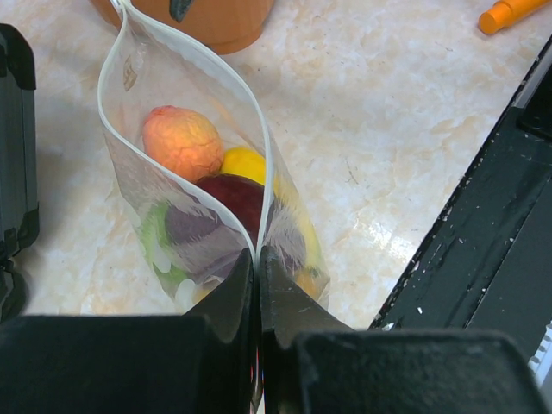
Who is nearer to the camera, the point at x=436, y=149 or the point at x=401, y=21? the point at x=436, y=149
Judging from the image, how far is the point at x=346, y=51 from the point at x=302, y=152? about 14.6 cm
Find the depth of the point at x=480, y=128. about 40.0 cm
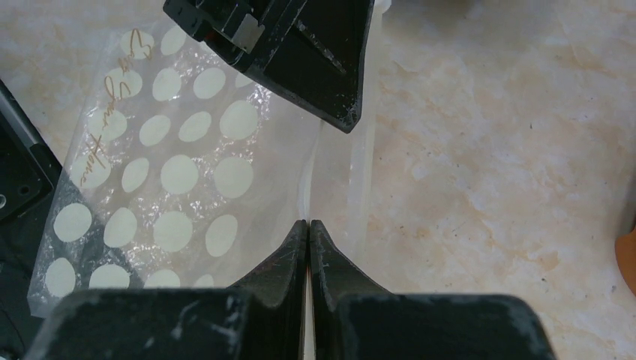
Judging from the image, how far is the point at x=202, y=202 from the point at x=16, y=199? about 16.0 cm
Find the depth of the point at x=16, y=199. about 27.4 cm
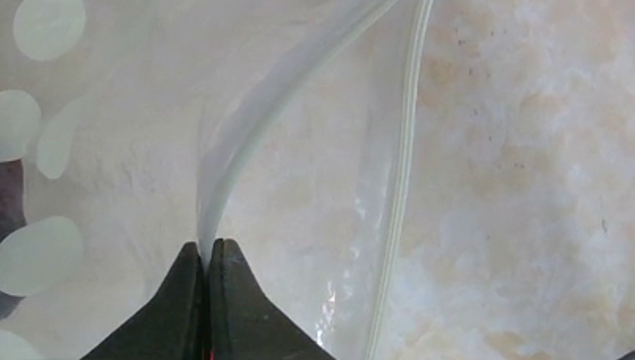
Judging from the image, how far is the point at x=161, y=60 from the point at x=555, y=289? about 28.3 cm
Find the depth of the point at x=624, y=335. about 47.5 cm
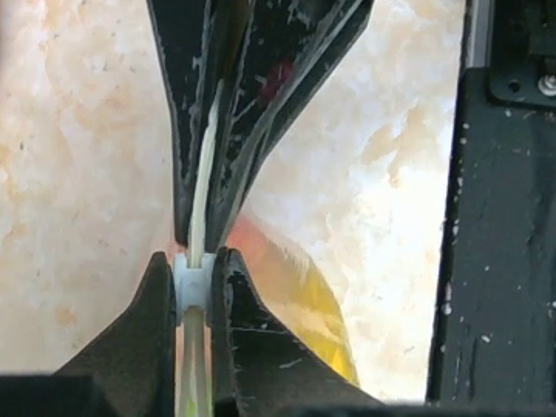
Judging from the image, how far is the point at x=218, y=14 from the point at x=42, y=335? about 30.1 cm
Find the depth of the point at x=53, y=206. about 39.7 cm
